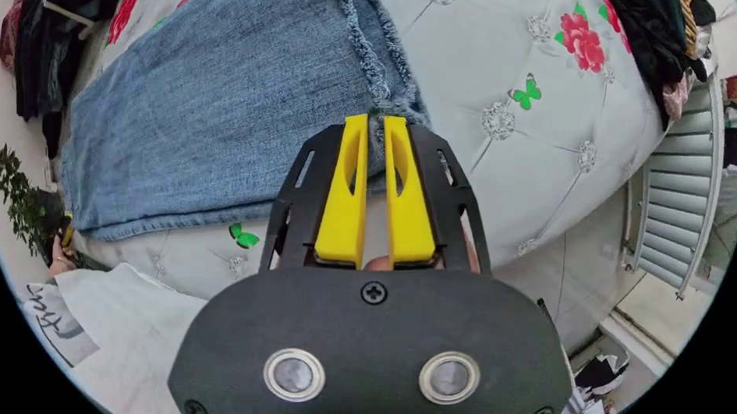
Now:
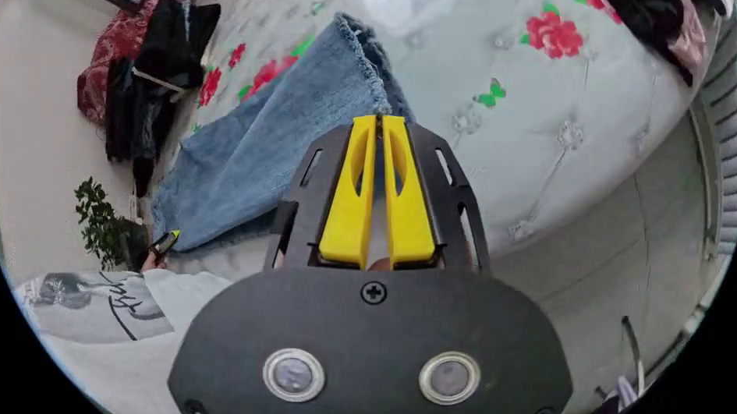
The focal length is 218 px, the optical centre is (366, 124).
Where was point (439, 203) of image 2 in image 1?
on the gripper
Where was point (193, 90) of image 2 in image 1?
[104, 22]
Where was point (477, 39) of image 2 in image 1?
[513, 16]
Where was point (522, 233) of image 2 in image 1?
[526, 250]
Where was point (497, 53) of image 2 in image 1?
[534, 42]
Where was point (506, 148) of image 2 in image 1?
[533, 161]
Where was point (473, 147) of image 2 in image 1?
[500, 156]
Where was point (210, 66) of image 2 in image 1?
out of view
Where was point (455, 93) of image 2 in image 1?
[486, 80]
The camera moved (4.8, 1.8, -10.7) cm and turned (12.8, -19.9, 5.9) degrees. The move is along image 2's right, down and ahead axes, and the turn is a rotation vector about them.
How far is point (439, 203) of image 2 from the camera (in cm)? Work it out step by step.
In image 1: it moves with the camera, so can't triangulate
Depth ≈ 7.2 cm
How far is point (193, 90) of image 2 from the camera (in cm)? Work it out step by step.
In image 1: (104, 22)
Lens distortion: too large to triangulate
Depth ≈ 64.4 cm
